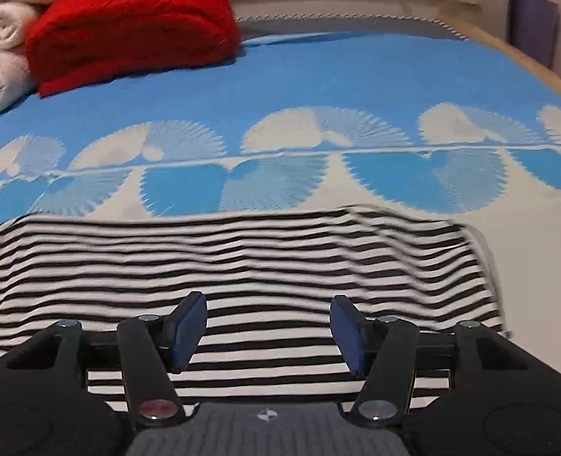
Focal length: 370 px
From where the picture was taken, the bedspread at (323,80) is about 75.2 cm away.
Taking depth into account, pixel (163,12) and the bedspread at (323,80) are 42.1 cm apart.
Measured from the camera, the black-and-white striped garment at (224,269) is 35.8 cm away.
